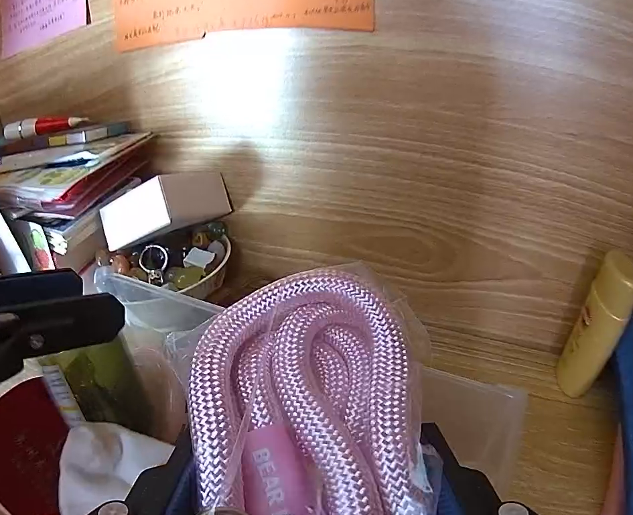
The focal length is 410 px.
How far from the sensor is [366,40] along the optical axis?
0.233 meters

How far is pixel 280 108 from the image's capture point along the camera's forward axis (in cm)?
27.6

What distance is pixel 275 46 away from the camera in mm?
253

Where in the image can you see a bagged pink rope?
[310, 420]

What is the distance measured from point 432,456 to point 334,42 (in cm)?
23.9

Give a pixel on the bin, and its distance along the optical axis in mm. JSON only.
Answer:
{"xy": [484, 414], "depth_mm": 169}

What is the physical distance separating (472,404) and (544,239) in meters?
0.142

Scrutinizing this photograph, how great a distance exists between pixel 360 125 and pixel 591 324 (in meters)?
0.196

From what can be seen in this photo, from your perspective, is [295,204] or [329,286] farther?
[295,204]

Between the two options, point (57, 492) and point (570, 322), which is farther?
point (570, 322)

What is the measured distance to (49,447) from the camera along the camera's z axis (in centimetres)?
14.9

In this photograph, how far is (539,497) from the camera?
7.16 inches

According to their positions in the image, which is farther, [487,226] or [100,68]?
[100,68]

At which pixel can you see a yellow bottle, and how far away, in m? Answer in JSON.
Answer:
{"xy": [600, 320], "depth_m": 0.209}

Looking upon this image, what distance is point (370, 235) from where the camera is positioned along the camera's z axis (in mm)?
299

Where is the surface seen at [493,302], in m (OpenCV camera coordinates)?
(0.131, 0.029, 0.287)

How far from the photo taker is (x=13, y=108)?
1.160ft

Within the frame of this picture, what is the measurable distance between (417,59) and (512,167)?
0.088 meters

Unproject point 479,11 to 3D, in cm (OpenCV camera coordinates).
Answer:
(9.3, -14.8, 19.8)

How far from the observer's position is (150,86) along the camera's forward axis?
0.298 metres
